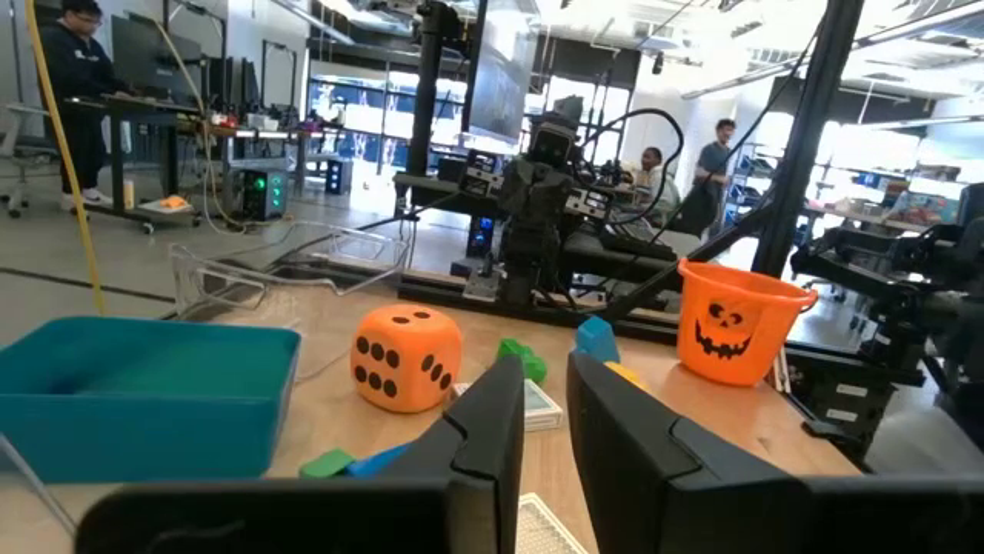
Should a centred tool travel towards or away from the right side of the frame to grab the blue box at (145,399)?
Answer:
away from
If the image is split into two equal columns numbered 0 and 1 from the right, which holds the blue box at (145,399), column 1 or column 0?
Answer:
column 1
